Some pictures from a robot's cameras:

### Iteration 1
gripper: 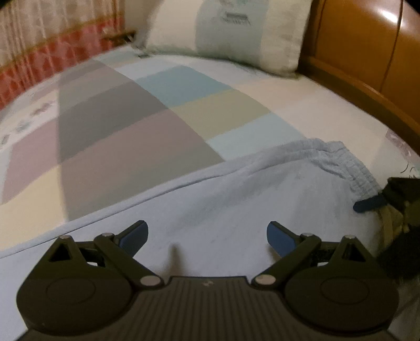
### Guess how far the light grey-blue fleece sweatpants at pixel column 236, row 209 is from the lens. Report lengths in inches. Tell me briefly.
8.6 inches.

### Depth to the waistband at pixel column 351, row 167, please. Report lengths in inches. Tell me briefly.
About 9.5 inches from the camera.

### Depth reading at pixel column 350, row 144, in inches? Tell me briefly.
12.1 inches or so.


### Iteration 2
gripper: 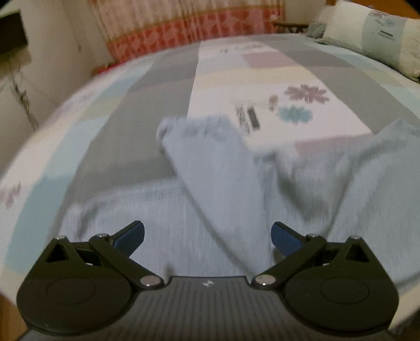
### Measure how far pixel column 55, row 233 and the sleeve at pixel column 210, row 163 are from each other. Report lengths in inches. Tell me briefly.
Around 11.0 inches, point to point.

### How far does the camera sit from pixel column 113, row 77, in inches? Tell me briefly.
Depth: 34.1 inches.

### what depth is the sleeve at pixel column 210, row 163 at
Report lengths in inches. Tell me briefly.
About 10.7 inches.

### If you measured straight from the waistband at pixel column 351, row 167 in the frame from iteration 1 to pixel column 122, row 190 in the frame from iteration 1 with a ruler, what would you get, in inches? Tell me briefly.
~13.0 inches

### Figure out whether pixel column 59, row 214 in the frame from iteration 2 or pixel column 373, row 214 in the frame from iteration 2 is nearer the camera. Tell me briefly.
pixel column 373, row 214 in the frame from iteration 2

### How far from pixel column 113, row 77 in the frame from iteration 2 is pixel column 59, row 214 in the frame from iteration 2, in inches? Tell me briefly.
Somewhere around 34.6 inches.

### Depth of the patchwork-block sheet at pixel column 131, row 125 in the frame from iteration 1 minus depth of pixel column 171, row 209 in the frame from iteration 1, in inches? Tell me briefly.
I'd say 4.2 inches.

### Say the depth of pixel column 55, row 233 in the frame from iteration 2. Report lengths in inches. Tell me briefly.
The depth is 9.3 inches.

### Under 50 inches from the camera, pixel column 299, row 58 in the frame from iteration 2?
Yes

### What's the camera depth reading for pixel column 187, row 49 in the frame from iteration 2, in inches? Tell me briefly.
I'd estimate 37.1 inches.

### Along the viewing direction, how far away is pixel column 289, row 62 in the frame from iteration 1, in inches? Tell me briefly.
Approximately 17.6 inches.

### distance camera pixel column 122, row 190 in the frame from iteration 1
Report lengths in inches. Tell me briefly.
Close to 9.4 inches.

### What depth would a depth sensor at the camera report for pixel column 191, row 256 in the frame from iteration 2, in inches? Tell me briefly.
The depth is 7.3 inches.

